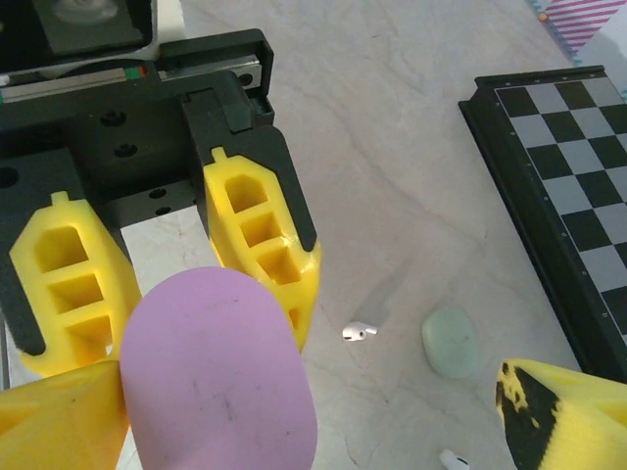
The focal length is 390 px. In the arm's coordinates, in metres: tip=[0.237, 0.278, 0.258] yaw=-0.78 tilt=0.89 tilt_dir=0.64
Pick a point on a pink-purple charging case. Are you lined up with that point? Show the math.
Pink-purple charging case: at (220, 376)
Going straight down, the gripper lands at: (315, 381)
Gap right in the picture ≈ -0.021 m
Gap up in the picture ≈ 0.000 m
Picture right, in the arm's axes = (cos(yaw), sin(yaw)) = (cos(-0.78), sin(-0.78)) = (0.711, -0.703)
Picture up, in the arm's axes = (-sin(yaw), cos(yaw)) = (0.703, 0.711)
Move = gap right × picture right + gap up × picture up = -0.021 × (0.711, -0.703) + 0.000 × (0.703, 0.711) = (-0.015, 0.015) m
Target = tip + move = (0.237, 0.278) + (-0.015, 0.015) = (0.222, 0.293) m
Distance to move = √((-0.015)² + 0.015²) = 0.021 m
Lined up (within 0.02 m)? 0.021 ≥ 0.02, so no
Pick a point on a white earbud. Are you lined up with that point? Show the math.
White earbud: at (361, 332)
Going straight down, the gripper lands at: (315, 381)
Gap right in the picture ≈ 0.087 m
Gap up in the picture ≈ 0.055 m
Picture right, in the arm's axes = (cos(yaw), sin(yaw)) = (cos(-0.78), sin(-0.78)) = (0.711, -0.703)
Picture up, in the arm's axes = (-sin(yaw), cos(yaw)) = (0.703, 0.711)
Move = gap right × picture right + gap up × picture up = 0.087 × (0.711, -0.703) + 0.055 × (0.703, 0.711) = (0.101, -0.022) m
Target = tip + move = (0.237, 0.278) + (0.101, -0.022) = (0.338, 0.256) m
Distance to move = √(0.101² + (-0.022)²) = 0.103 m
Lined up (within 0.02 m)? 0.103 ≥ 0.02, so no
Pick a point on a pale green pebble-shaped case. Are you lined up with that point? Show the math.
Pale green pebble-shaped case: at (451, 341)
Going straight down, the gripper lands at: (315, 381)
Gap right in the picture ≈ 0.159 m
Gap up in the picture ≈ 0.045 m
Picture right, in the arm's axes = (cos(yaw), sin(yaw)) = (cos(-0.78), sin(-0.78)) = (0.711, -0.703)
Picture up, in the arm's axes = (-sin(yaw), cos(yaw)) = (0.703, 0.711)
Move = gap right × picture right + gap up × picture up = 0.159 × (0.711, -0.703) + 0.045 × (0.703, 0.711) = (0.145, -0.080) m
Target = tip + move = (0.237, 0.278) + (0.145, -0.080) = (0.382, 0.198) m
Distance to move = √(0.145² + (-0.080)²) = 0.166 m
Lined up (within 0.02 m)? 0.166 ≥ 0.02, so no
